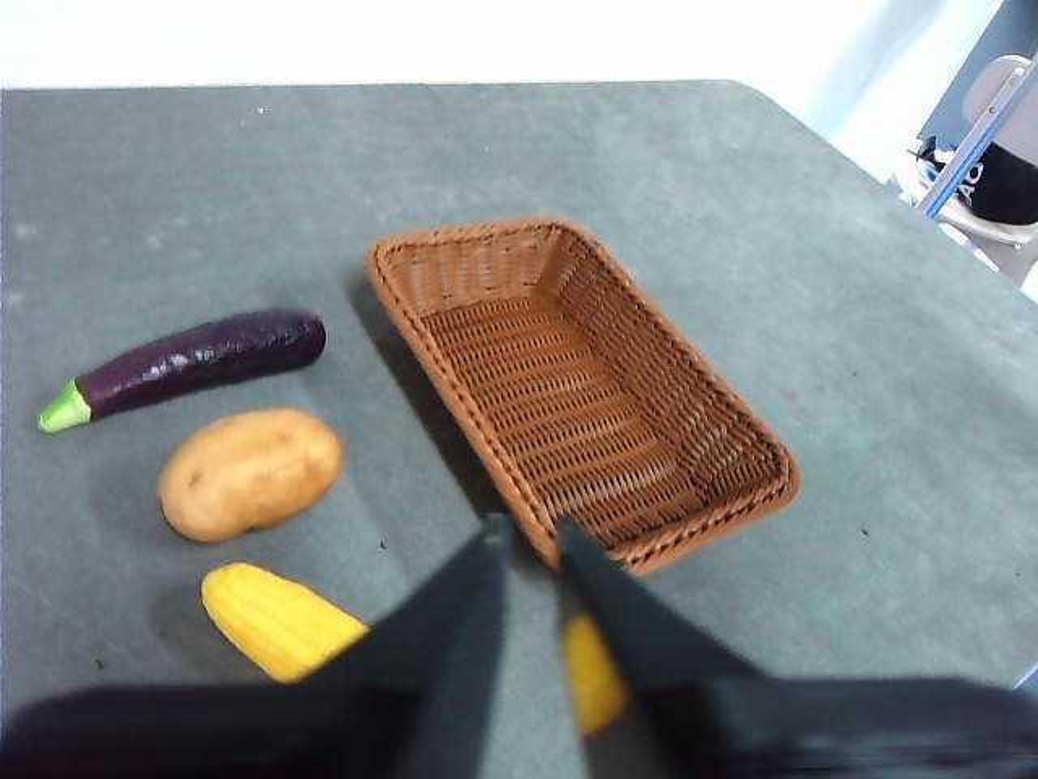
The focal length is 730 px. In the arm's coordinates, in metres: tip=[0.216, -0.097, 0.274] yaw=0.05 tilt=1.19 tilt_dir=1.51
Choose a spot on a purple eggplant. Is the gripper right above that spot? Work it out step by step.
Purple eggplant: at (195, 359)
Spot straight below the gripper: below the image
Gap right in the image ≈ -0.150 m
Gap up in the image ≈ 0.258 m
Image right, in the arm's axes = (cos(yaw), sin(yaw)) = (cos(0.05), sin(0.05)) = (0.999, 0.050)
Image up, in the arm's axes = (-sin(yaw), cos(yaw)) = (-0.050, 0.999)
Move = gap right × image right + gap up × image up = -0.150 × (0.999, 0.050) + 0.258 × (-0.050, 0.999) = (-0.163, 0.250) m
Target = tip + move = (0.216, -0.097) + (-0.163, 0.250) = (0.053, 0.153) m
Distance to move = √((-0.163)² + 0.250²) = 0.298 m
Lined up (within 0.02 m)? 0.298 ≥ 0.02, so no
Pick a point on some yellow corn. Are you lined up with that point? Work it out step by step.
Yellow corn: at (276, 620)
Spot straight below the gripper: below the image
Gap right in the image ≈ -0.065 m
Gap up in the image ≈ 0.098 m
Image right, in the arm's axes = (cos(yaw), sin(yaw)) = (cos(0.05), sin(0.05)) = (0.999, 0.050)
Image up, in the arm's axes = (-sin(yaw), cos(yaw)) = (-0.050, 0.999)
Move = gap right × image right + gap up × image up = -0.065 × (0.999, 0.050) + 0.098 × (-0.050, 0.999) = (-0.070, 0.095) m
Target = tip + move = (0.216, -0.097) + (-0.070, 0.095) = (0.146, -0.002) m
Distance to move = √((-0.070)² + 0.095²) = 0.118 m
Lined up (within 0.02 m)? 0.118 ≥ 0.02, so no
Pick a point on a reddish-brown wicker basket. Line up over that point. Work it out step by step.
Reddish-brown wicker basket: at (578, 380)
Spot straight below the gripper: below the image
Gap right in the image ≈ 0.100 m
Gap up in the image ≈ 0.330 m
Image right, in the arm's axes = (cos(yaw), sin(yaw)) = (cos(0.05), sin(0.05)) = (0.999, 0.050)
Image up, in the arm's axes = (-sin(yaw), cos(yaw)) = (-0.050, 0.999)
Move = gap right × image right + gap up × image up = 0.100 × (0.999, 0.050) + 0.330 × (-0.050, 0.999) = (0.083, 0.335) m
Target = tip + move = (0.216, -0.097) + (0.083, 0.335) = (0.299, 0.238) m
Distance to move = √(0.083² + 0.335²) = 0.345 m
Lined up to begin with (within 0.02 m)? 0.345 ≥ 0.02, so no
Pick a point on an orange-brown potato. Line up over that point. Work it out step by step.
Orange-brown potato: at (252, 474)
Spot straight below the gripper: below the image
Gap right in the image ≈ -0.094 m
Gap up in the image ≈ 0.167 m
Image right, in the arm's axes = (cos(yaw), sin(yaw)) = (cos(0.05), sin(0.05)) = (0.999, 0.050)
Image up, in the arm's axes = (-sin(yaw), cos(yaw)) = (-0.050, 0.999)
Move = gap right × image right + gap up × image up = -0.094 × (0.999, 0.050) + 0.167 × (-0.050, 0.999) = (-0.102, 0.162) m
Target = tip + move = (0.216, -0.097) + (-0.102, 0.162) = (0.114, 0.065) m
Distance to move = √((-0.102)² + 0.162²) = 0.191 m
Lined up to begin with (within 0.02 m)? 0.191 ≥ 0.02, so no
